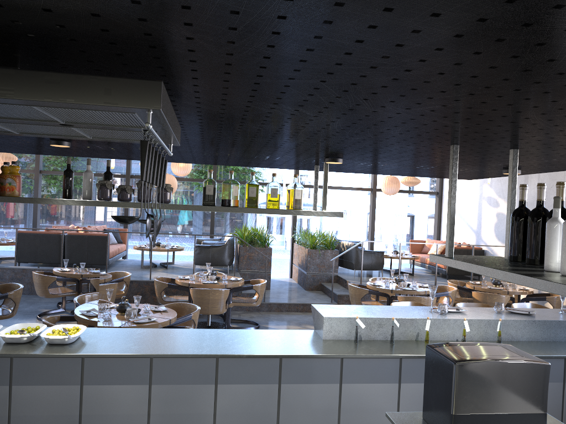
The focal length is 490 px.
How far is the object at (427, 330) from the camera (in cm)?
394.1
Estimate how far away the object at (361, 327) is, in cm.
382.9
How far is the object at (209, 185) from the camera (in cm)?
371.6
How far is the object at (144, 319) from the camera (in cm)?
486.9
